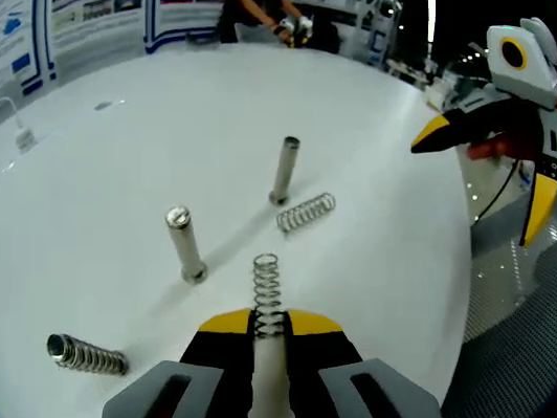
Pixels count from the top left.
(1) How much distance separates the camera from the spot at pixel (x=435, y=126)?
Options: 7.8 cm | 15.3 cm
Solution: 15.3 cm
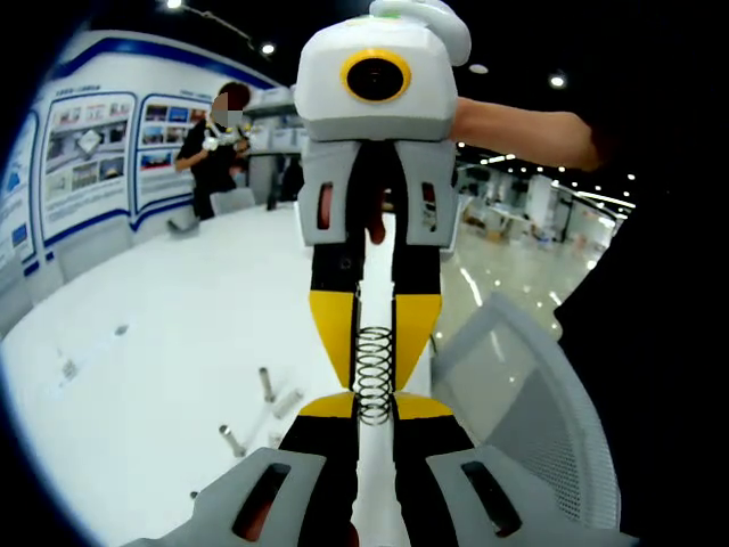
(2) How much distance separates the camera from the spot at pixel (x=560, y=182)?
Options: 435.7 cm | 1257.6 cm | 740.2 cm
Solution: 435.7 cm
